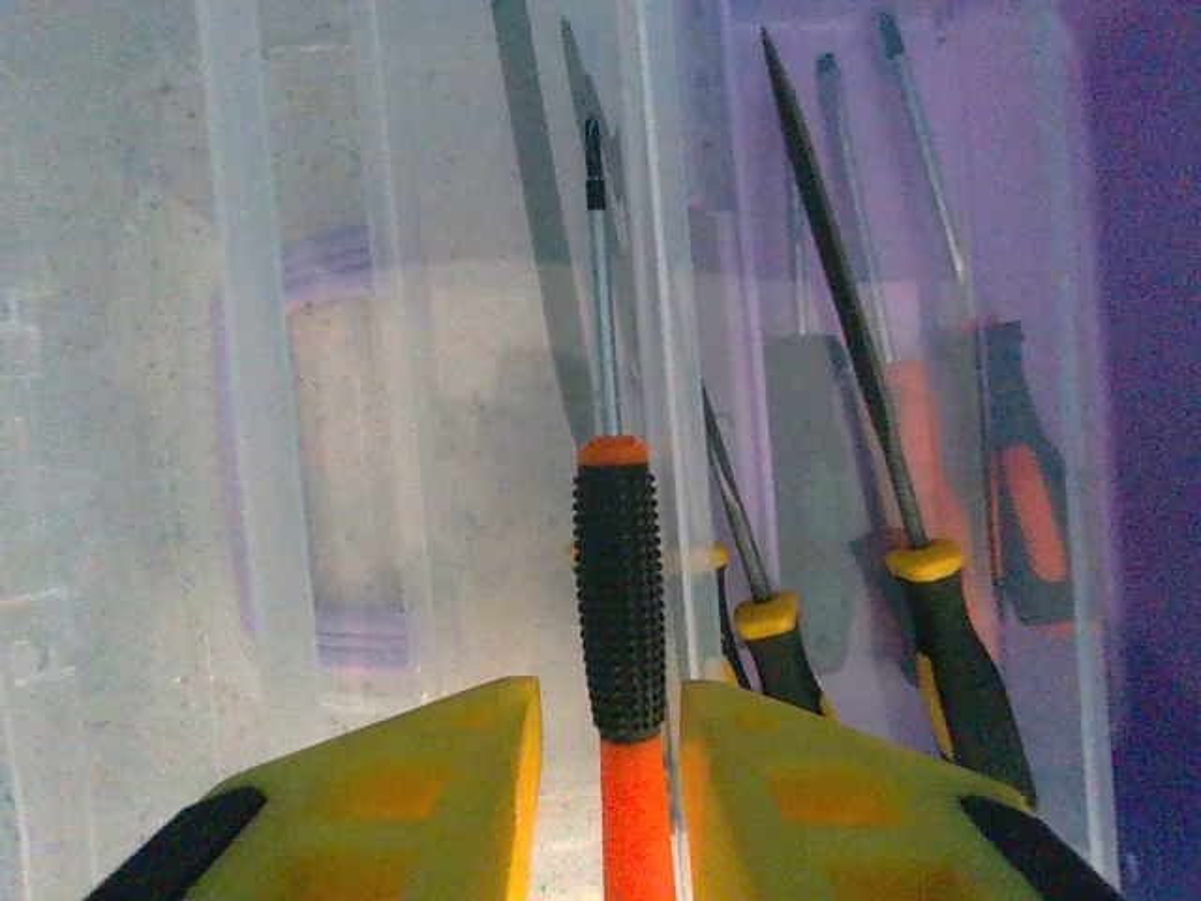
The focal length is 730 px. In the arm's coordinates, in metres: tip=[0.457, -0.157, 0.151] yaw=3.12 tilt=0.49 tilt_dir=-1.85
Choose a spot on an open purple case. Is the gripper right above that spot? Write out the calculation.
Open purple case: at (1108, 472)
Going straight down, the gripper lands at: (603, 698)
Error right in the picture: about 0.186 m
Error up in the picture: about 0.028 m
Picture right, in the arm's axes = (cos(yaw), sin(yaw)) = (cos(3.12), sin(3.12)) = (-1.000, 0.022)
Picture up, in the arm's axes = (-sin(yaw), cos(yaw)) = (-0.022, -1.000)
Move = error right * picture right + error up * picture up = 0.186 * (-1.000, 0.022) + 0.028 * (-0.022, -1.000) = (-0.187, -0.024) m
Goal = tip + move = (0.457, -0.157) + (-0.187, -0.024) = (0.270, -0.181) m
Distance to move = sqrt((-0.187)^2 + (-0.024)^2) = 0.189 m
Lined up (within 0.02 m)? 0.189 >= 0.02, so no
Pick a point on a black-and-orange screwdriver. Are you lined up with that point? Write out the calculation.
Black-and-orange screwdriver: at (618, 601)
Going straight down, the gripper lands at: (603, 698)
Error right in the picture: about 0.003 m
Error up in the picture: about 0.013 m
Picture right, in the arm's axes = (cos(yaw), sin(yaw)) = (cos(3.12), sin(3.12)) = (-1.000, 0.022)
Picture up, in the arm's axes = (-sin(yaw), cos(yaw)) = (-0.022, -1.000)
Move = error right * picture right + error up * picture up = 0.003 * (-1.000, 0.022) + 0.013 * (-0.022, -1.000) = (-0.003, -0.013) m
Goal = tip + move = (0.457, -0.157) + (-0.003, -0.013) = (0.454, -0.170) m
Distance to move = sqrt((-0.003)^2 + (-0.013)^2) = 0.013 m
Lined up (within 0.02 m)? 0.013 < 0.02, so yes
